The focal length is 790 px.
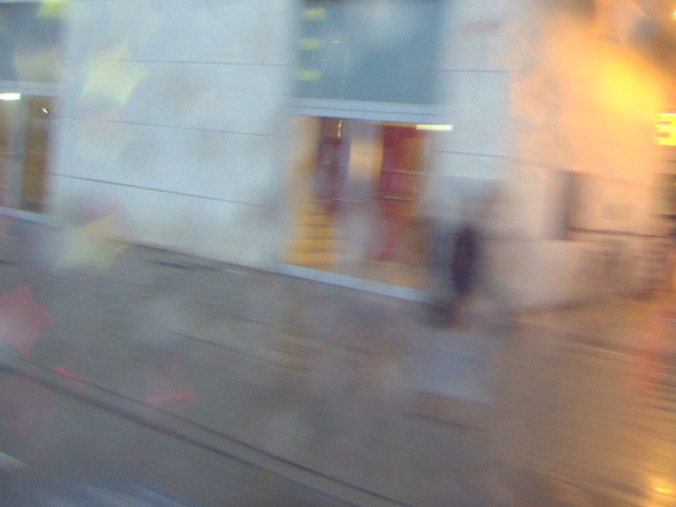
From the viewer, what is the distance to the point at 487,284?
17.2 ft

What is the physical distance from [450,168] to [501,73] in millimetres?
1187

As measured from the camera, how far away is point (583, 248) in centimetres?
1064

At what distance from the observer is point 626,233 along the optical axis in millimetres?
11880

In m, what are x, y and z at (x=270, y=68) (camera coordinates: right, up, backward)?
(-0.85, 2.38, -10.77)

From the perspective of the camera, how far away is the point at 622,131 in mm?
11323

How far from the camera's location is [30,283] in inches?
365

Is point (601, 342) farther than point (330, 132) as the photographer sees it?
No

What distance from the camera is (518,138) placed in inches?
345

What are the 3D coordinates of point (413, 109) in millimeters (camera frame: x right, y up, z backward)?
(913, 1655, -9374)

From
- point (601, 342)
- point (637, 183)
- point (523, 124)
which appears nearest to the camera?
point (601, 342)

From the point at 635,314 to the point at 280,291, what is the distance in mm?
4880

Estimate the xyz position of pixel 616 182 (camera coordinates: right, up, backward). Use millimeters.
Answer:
(4198, 1025, -11356)

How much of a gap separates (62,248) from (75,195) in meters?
0.86

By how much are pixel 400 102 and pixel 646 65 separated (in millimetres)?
4815

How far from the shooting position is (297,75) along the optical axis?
10643 millimetres

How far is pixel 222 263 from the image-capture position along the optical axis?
1136 cm

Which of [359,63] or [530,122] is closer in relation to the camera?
[530,122]

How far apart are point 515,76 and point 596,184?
2.93 metres

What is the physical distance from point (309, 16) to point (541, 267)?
4368 mm

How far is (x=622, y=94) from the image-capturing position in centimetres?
1109

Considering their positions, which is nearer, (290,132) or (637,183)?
(290,132)

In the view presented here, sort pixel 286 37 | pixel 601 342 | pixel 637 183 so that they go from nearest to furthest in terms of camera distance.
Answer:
pixel 601 342, pixel 286 37, pixel 637 183
